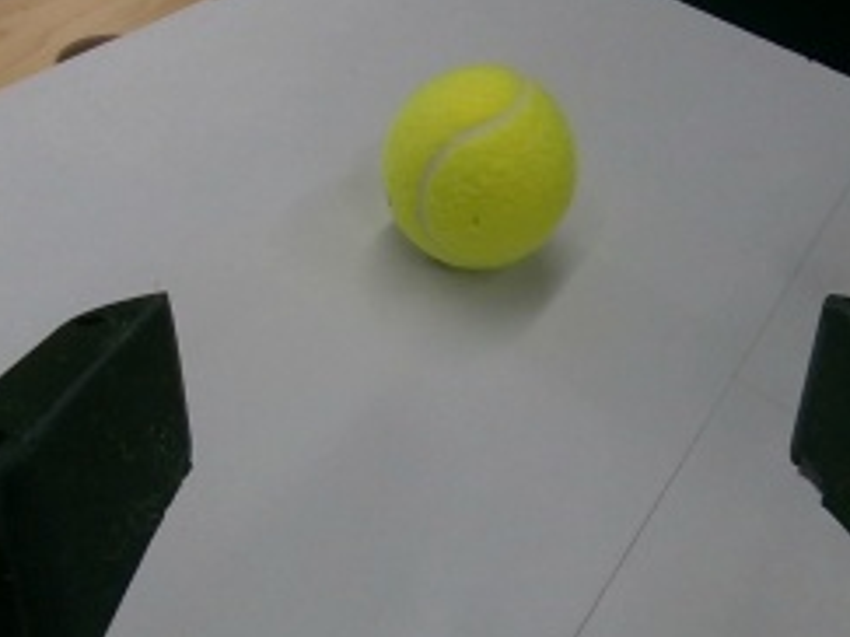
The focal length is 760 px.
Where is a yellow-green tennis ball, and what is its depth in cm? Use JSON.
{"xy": [477, 152], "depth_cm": 23.3}
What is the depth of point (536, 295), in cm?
27.9
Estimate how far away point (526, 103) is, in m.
0.238
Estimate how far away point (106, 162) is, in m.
0.290
